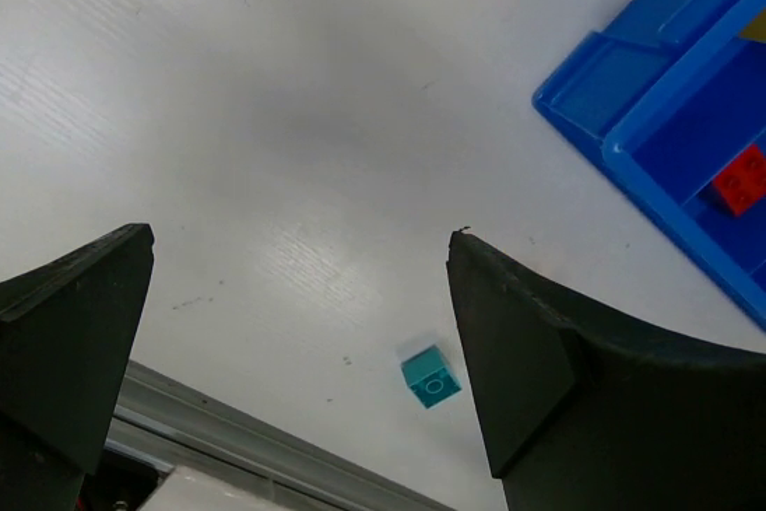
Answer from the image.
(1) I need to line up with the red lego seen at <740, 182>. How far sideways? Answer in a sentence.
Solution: The off-center distance of the red lego seen at <740, 182> from the gripper centerline is 26.2cm to the right.
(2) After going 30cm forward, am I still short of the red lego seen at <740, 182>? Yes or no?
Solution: no
